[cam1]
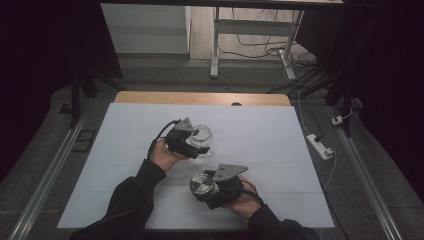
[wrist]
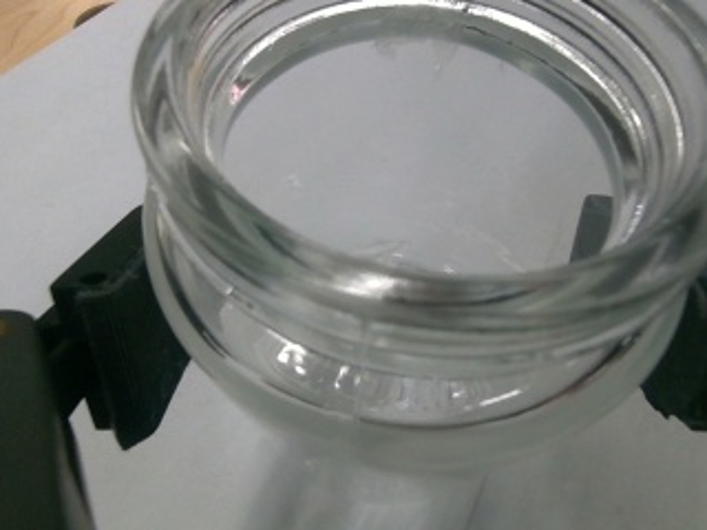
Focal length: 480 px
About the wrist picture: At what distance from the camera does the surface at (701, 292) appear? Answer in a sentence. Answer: The surface at (701, 292) is at a depth of 0.072 metres.
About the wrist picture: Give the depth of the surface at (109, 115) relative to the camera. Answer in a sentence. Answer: The depth of the surface at (109, 115) is 0.245 metres.
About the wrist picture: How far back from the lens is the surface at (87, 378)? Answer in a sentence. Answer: From where the picture was taken, the surface at (87, 378) is about 0.075 metres away.
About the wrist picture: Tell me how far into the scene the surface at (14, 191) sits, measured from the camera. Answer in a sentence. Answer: The surface at (14, 191) has a depth from the camera of 0.216 metres.
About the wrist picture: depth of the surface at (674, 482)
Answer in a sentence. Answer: The surface at (674, 482) is at a depth of 0.156 metres.
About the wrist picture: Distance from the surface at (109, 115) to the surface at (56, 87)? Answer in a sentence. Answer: Measured in 3D, the distance from the surface at (56, 87) to the surface at (109, 115) is 0.040 metres.
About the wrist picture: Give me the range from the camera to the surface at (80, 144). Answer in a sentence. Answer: The distance from the camera to the surface at (80, 144) is 0.233 metres.
